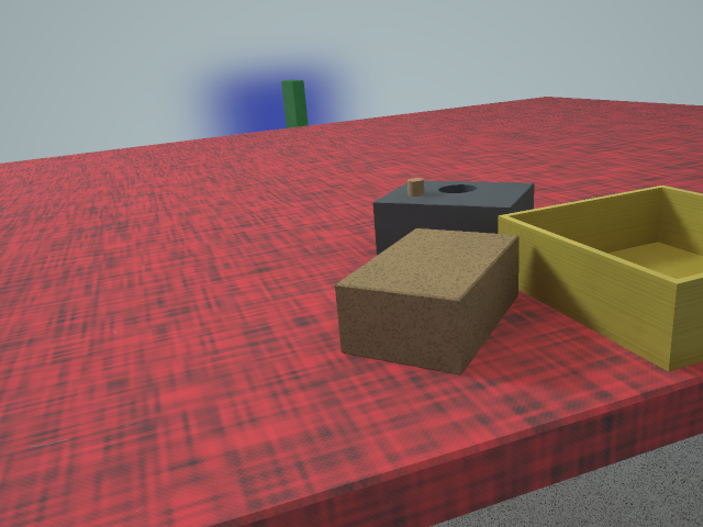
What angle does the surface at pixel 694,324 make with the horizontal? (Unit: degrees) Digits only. 90
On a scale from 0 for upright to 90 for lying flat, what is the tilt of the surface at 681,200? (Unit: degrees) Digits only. 0
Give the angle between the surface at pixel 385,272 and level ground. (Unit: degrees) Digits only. 0
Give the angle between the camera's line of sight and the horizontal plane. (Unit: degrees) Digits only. 19
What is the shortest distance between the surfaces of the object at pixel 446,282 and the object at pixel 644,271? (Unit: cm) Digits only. 0.6
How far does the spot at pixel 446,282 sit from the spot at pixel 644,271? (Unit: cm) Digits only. 8.5
